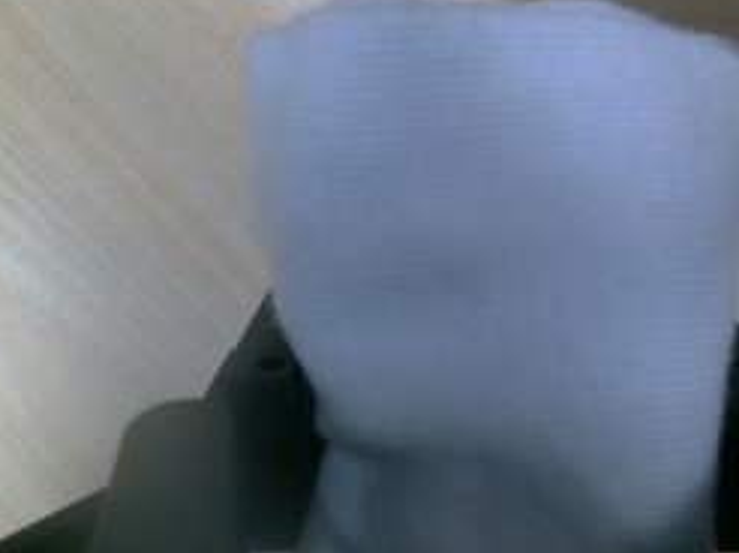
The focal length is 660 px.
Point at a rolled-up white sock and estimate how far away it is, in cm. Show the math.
Location: (503, 284)
Endpoints: (277, 312), (734, 312)
Apparent span = 734 − 277 = 457 px
Actual span ≈ 5.2 cm
Depth = focal length × actual span ÷ apparent span = 660 × 5.2 ÷ 457 = 7.5 cm
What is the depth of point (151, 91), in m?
0.10
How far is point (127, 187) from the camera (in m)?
0.11
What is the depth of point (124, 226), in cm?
10.8
